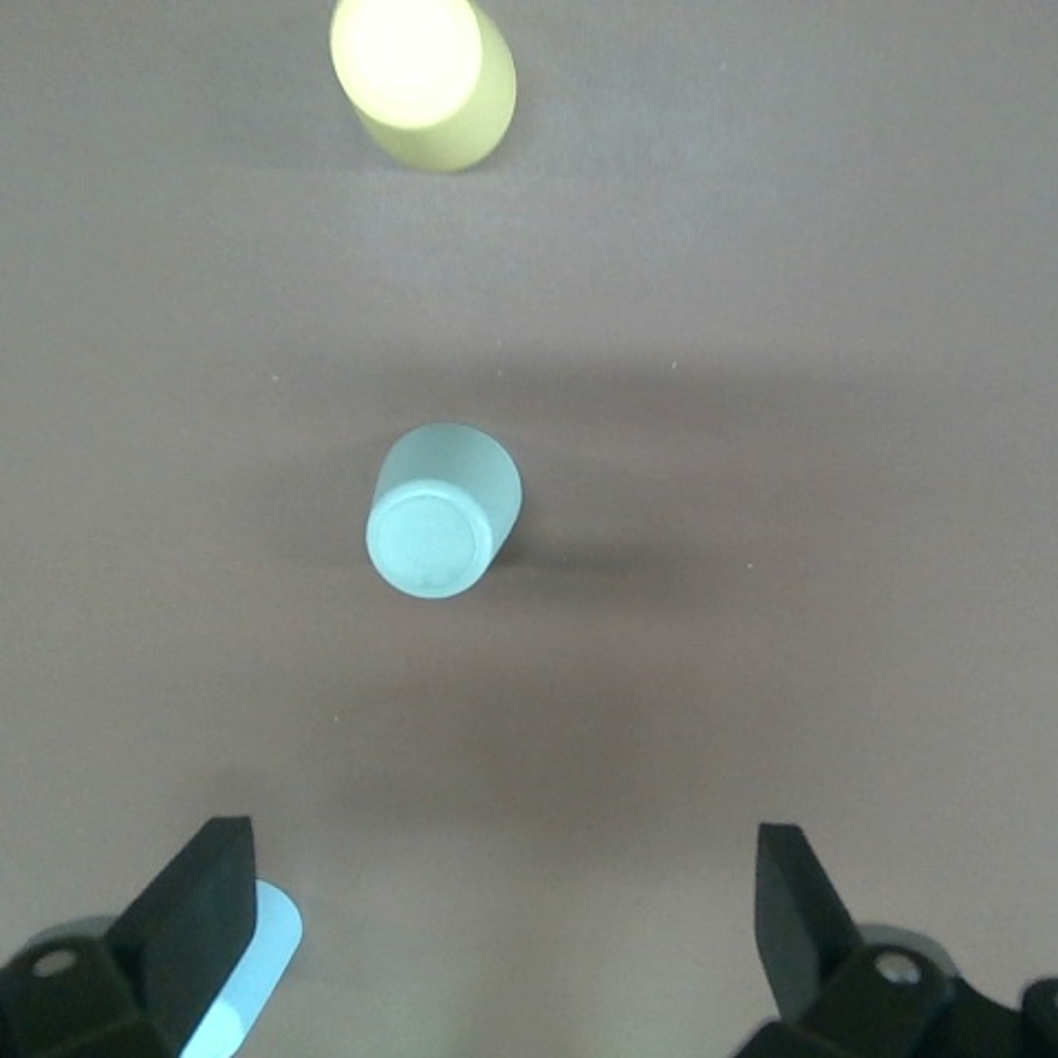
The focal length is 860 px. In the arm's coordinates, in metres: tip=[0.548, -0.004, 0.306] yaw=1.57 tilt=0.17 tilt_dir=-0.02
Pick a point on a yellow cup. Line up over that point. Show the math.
Yellow cup: at (424, 67)
Spot straight below the gripper: (544, 481)
Offset right in the image: about -0.041 m
Offset up in the image: about 0.182 m
Image right, in the arm's axes = (cos(yaw), sin(yaw)) = (cos(1.57), sin(1.57)) = (0.001, 1.000)
Image up, in the arm's axes = (-sin(yaw), cos(yaw)) = (-1.000, 0.001)
Move = offset right * image right + offset up * image up = -0.041 * (0.001, 1.000) + 0.182 * (-1.000, 0.001) = (-0.182, -0.041) m
Target = tip + move = (0.548, -0.004) + (-0.182, -0.041) = (0.366, -0.045) m
Length of the move = sqrt((-0.182)^2 + (-0.041)^2) = 0.187 m
Lined up before the move (within 0.02 m)? 0.187 >= 0.02, so no
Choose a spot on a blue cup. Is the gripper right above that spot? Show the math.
Blue cup: at (448, 490)
Spot straight below the gripper: (544, 481)
Offset right in the image: about -0.041 m
Offset up in the image: about 0.016 m
Image right, in the arm's axes = (cos(yaw), sin(yaw)) = (cos(1.57), sin(1.57)) = (0.001, 1.000)
Image up, in the arm's axes = (-sin(yaw), cos(yaw)) = (-1.000, 0.001)
Move = offset right * image right + offset up * image up = -0.041 * (0.001, 1.000) + 0.016 * (-1.000, 0.001) = (-0.016, -0.041) m
Target = tip + move = (0.548, -0.004) + (-0.016, -0.041) = (0.532, -0.045) m
Length of the move = sqrt((-0.016)^2 + (-0.041)^2) = 0.044 m
Lined up (within 0.02 m)? 0.044 >= 0.02, so no
